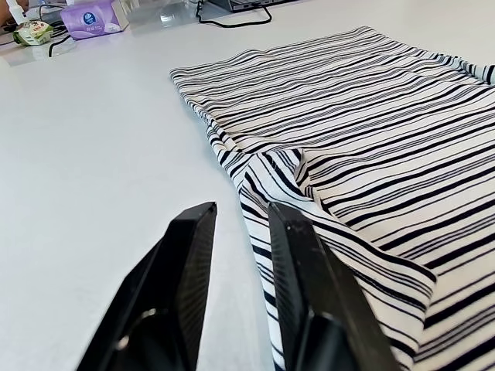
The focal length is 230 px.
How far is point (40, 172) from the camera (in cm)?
21.5
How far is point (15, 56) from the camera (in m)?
0.527
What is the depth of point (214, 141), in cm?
20.6
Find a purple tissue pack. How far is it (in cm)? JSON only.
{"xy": [102, 17], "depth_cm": 53.7}
